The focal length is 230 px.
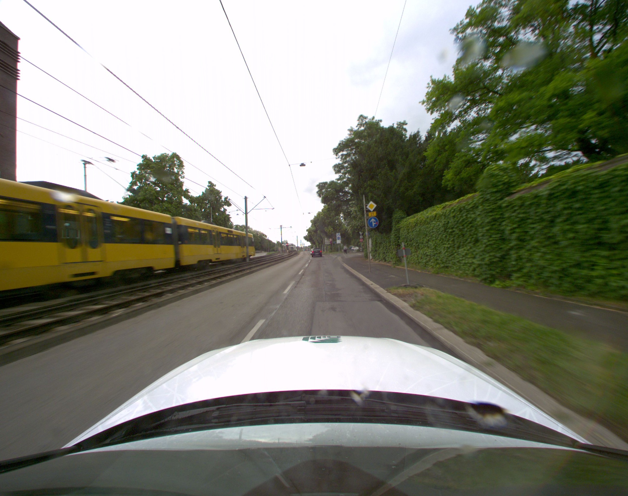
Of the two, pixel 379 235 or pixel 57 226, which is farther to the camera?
pixel 379 235

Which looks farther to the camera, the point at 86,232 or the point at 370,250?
the point at 370,250

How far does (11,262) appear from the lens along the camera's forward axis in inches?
250

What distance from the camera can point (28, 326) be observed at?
5.25 metres

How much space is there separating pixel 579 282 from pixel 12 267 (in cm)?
1379

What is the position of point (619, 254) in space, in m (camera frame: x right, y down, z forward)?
(5.37, 0.14, 4.19)

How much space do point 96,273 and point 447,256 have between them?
13735 millimetres

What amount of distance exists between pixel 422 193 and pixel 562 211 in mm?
11904

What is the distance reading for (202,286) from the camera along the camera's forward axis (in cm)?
1012

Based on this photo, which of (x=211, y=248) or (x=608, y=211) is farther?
(x=211, y=248)

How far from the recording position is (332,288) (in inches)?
352

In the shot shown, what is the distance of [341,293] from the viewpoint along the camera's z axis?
803 centimetres

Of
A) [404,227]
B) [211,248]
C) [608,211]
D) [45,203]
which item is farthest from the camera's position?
[211,248]

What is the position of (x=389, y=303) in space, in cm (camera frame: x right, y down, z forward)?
(198, 154, 651)

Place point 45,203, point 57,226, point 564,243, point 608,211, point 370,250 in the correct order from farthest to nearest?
point 370,250, point 57,226, point 45,203, point 564,243, point 608,211

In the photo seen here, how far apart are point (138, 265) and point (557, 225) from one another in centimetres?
1480

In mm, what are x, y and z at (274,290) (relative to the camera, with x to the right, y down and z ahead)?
(-1653, 1643, 8845)

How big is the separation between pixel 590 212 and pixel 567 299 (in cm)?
181

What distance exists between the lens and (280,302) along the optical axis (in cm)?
693

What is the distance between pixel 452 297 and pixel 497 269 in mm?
2543

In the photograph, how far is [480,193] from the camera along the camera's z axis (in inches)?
296

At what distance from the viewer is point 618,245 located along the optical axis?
13.9ft

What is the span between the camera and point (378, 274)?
11929 millimetres
